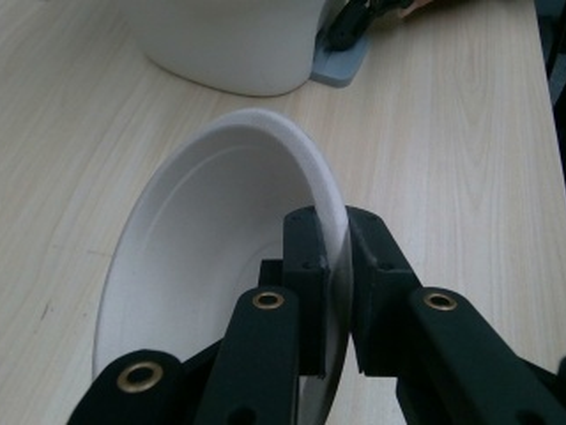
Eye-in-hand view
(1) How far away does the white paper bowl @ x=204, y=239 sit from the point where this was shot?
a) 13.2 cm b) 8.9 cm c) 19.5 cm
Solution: c
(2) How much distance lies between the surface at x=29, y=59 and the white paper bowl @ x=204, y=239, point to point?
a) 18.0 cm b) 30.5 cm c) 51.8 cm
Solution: b
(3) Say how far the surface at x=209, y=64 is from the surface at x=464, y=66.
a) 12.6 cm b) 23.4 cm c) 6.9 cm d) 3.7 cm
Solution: b
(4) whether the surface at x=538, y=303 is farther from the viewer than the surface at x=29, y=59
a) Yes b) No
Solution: b
